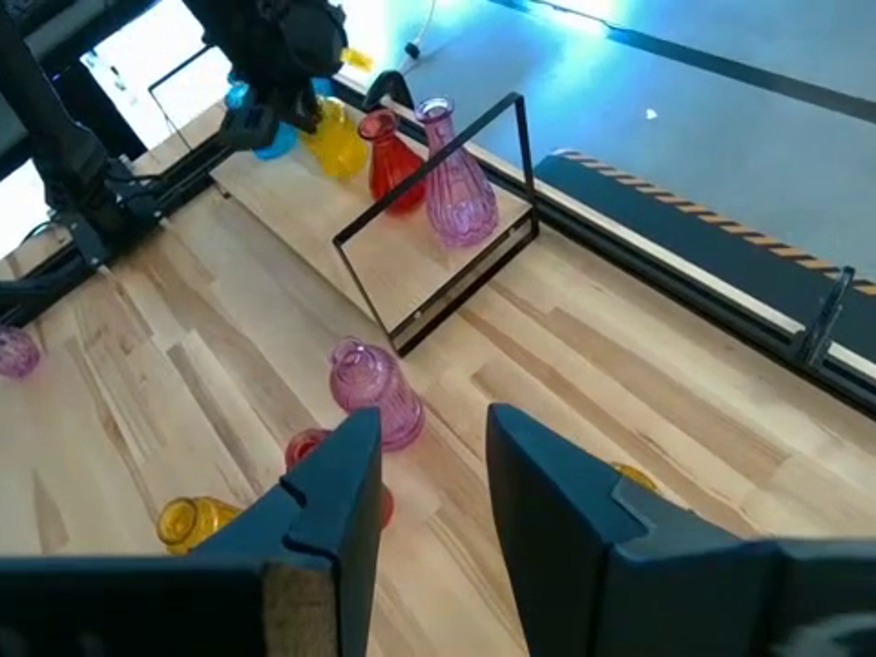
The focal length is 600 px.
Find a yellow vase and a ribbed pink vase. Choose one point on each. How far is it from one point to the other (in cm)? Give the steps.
Yellow vase: at (336, 145), depth ≈ 66.8 cm
Ribbed pink vase: at (369, 384), depth ≈ 47.7 cm
Offset across the image ≈ 25.5 cm
Depth offset = 66.8 − 47.7 = 19.1 cm
Total distance = √(offset across the image² + depth offset²) = √(25.5² + 19.1²) = 31.9 cm
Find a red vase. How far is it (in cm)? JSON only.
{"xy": [396, 161], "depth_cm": 60.2}
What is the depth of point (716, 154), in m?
1.698
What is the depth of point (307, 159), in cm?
75.1
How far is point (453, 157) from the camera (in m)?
0.531
